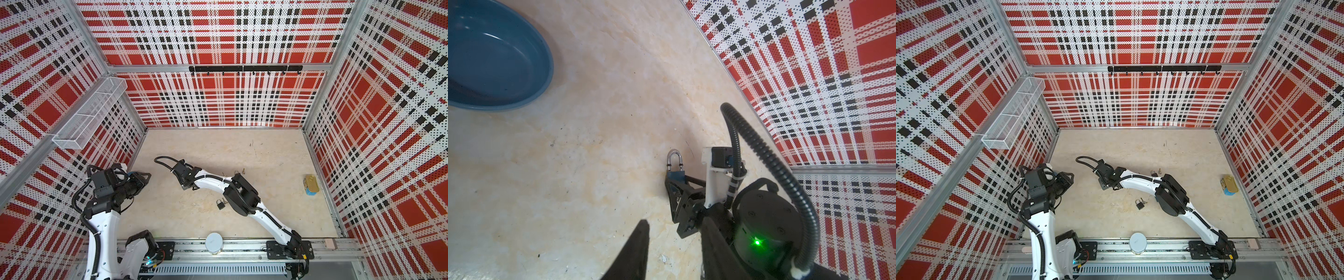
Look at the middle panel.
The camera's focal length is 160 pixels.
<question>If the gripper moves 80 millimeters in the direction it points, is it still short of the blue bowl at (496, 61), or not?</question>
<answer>yes</answer>
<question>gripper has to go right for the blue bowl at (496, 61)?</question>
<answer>no</answer>
